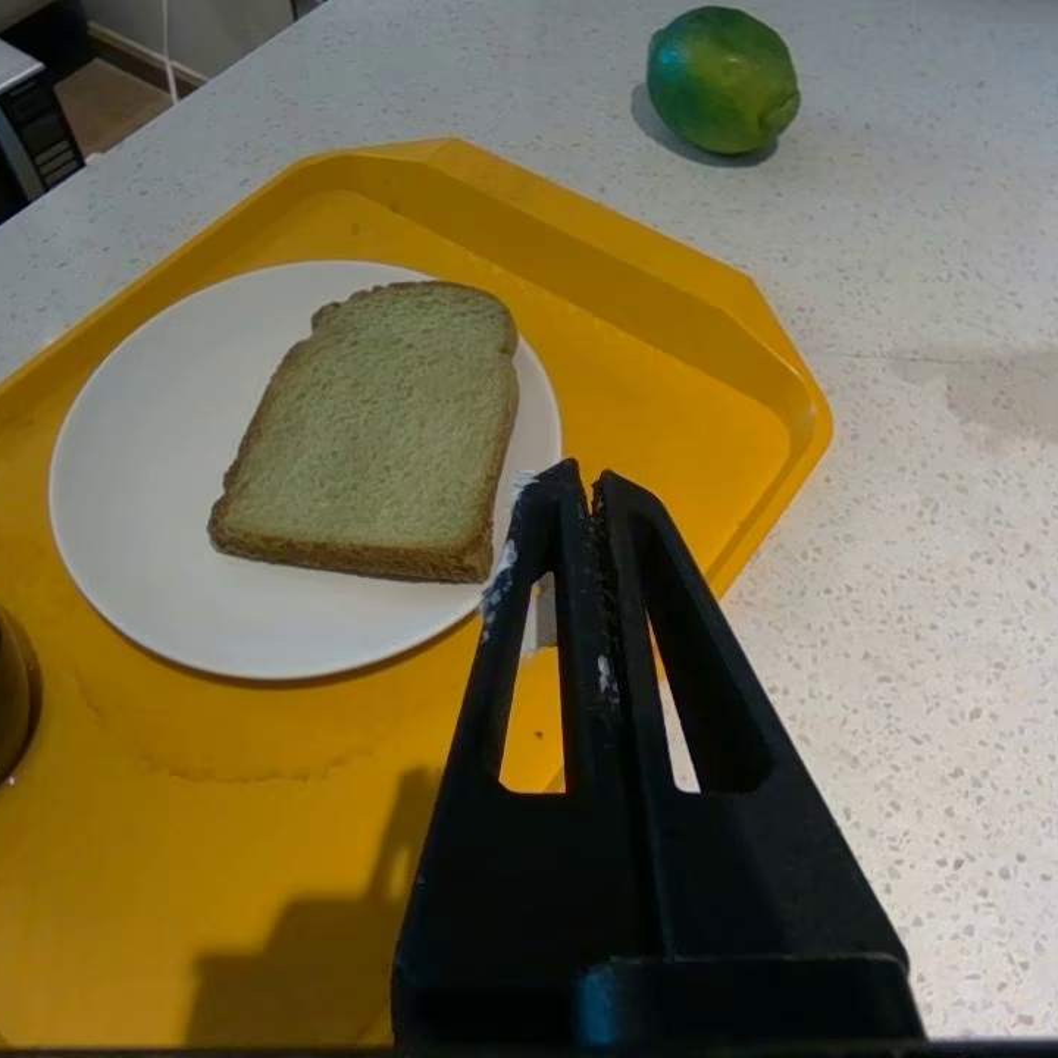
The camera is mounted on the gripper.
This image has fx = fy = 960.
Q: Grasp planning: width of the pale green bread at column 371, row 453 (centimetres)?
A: ~10.0 centimetres
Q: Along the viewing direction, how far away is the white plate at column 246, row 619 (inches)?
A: ~13.7 inches
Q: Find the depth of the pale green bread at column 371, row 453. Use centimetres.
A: ~36.3 centimetres
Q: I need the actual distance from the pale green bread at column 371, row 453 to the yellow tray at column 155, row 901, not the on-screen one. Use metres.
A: ~0.171 metres
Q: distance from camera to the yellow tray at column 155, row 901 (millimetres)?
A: ~306 millimetres
